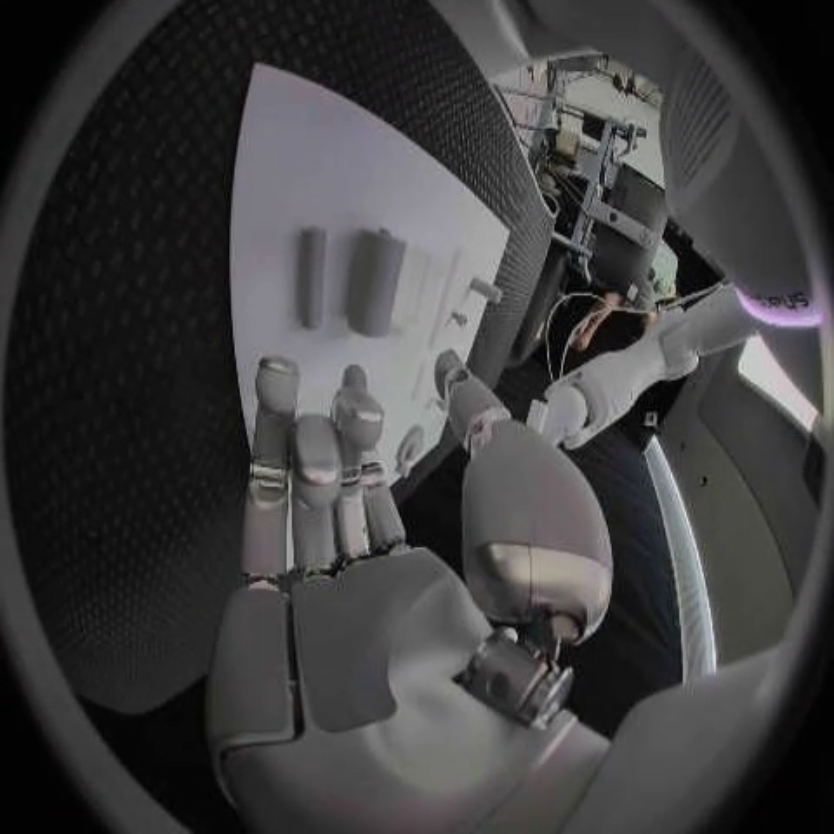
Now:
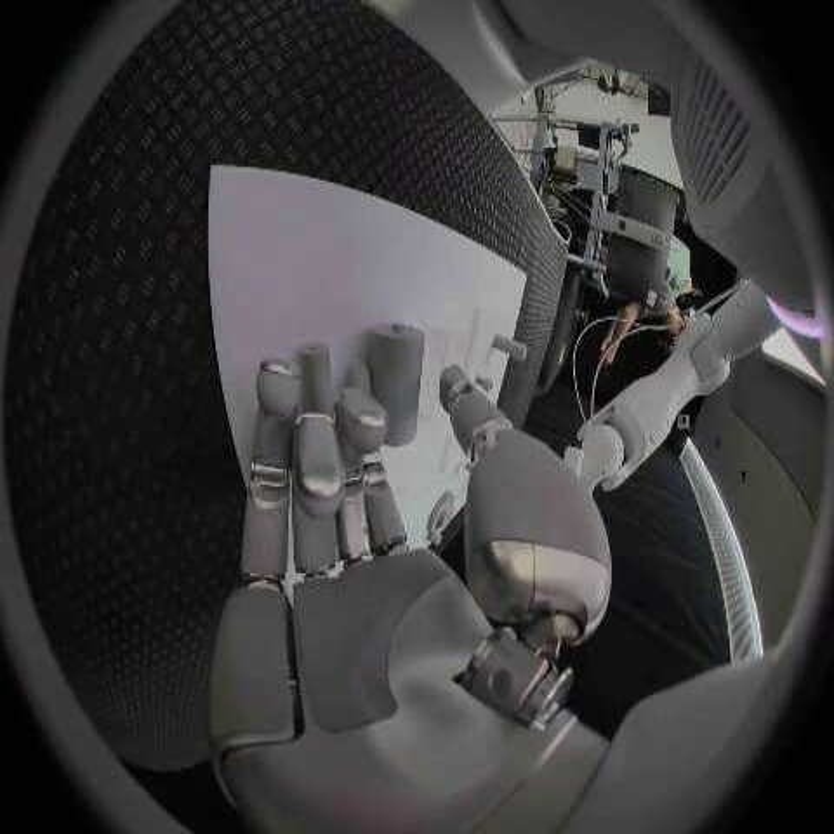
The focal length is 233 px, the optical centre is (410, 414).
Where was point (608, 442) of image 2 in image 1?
[573, 403]
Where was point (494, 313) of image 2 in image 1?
[475, 257]
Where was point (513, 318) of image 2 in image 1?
[493, 267]
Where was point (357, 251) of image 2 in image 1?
[358, 161]
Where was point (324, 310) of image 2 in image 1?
[324, 203]
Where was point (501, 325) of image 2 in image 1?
[480, 269]
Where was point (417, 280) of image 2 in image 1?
[407, 201]
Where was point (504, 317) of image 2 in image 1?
[485, 262]
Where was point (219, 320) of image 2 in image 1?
[236, 190]
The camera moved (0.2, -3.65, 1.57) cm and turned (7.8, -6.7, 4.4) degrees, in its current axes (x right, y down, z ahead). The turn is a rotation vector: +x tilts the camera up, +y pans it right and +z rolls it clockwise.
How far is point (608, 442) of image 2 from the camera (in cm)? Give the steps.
Match in image 1: (573, 403)
Lens distortion: too large to triangulate
Depth by eye ≈ 29.1 cm
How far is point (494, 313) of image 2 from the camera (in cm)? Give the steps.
Match in image 1: (475, 257)
Lens distortion: too large to triangulate
Depth by eye ≈ 27.0 cm
